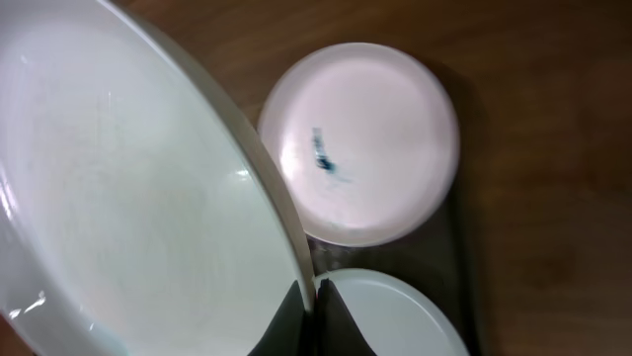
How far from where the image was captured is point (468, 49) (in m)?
0.29

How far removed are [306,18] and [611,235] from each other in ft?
1.13

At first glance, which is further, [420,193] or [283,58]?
[283,58]

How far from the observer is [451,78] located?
294mm

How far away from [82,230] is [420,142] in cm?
25.3

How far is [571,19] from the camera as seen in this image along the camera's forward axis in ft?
0.86

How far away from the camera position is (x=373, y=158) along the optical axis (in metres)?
0.30

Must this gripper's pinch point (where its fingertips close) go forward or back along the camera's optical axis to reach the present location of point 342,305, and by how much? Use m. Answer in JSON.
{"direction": "back", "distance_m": 0.020}

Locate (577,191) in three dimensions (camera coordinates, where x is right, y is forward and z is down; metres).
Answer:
(0.207, 0.249, 0.011)

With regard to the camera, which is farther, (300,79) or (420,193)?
(300,79)

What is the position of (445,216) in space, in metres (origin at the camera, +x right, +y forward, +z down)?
(0.118, 0.285, 0.035)

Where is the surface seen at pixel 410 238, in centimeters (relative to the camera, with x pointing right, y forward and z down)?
(9.0, 29.5, 5.7)

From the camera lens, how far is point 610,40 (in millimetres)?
250

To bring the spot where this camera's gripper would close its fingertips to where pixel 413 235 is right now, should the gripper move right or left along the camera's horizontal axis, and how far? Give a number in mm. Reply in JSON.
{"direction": "right", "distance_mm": 92}

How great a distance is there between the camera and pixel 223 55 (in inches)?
16.03

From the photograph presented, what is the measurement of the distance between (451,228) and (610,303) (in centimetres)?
11.8

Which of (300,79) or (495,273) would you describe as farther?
(300,79)

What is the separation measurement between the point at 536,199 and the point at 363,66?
183mm

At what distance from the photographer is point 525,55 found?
0.892 feet

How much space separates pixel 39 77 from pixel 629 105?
370mm

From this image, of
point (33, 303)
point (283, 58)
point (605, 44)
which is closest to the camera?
point (33, 303)

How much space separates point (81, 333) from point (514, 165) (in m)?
0.32

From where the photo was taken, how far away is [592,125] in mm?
249

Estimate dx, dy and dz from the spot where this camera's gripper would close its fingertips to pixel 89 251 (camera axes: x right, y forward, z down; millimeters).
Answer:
(-108, 58, 1)

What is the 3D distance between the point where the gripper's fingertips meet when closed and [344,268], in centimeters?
23.1

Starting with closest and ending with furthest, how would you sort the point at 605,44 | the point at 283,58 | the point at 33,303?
the point at 33,303 < the point at 605,44 < the point at 283,58

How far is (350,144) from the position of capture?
312mm
